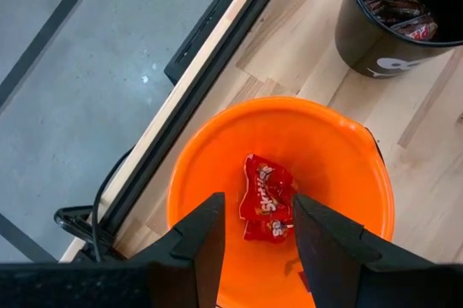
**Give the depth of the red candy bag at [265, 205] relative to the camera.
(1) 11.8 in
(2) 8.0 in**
1

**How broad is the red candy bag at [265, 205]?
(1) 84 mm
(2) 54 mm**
2

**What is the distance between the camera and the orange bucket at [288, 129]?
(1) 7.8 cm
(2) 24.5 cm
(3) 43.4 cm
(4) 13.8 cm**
2

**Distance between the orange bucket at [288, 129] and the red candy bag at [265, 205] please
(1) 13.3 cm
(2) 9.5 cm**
2

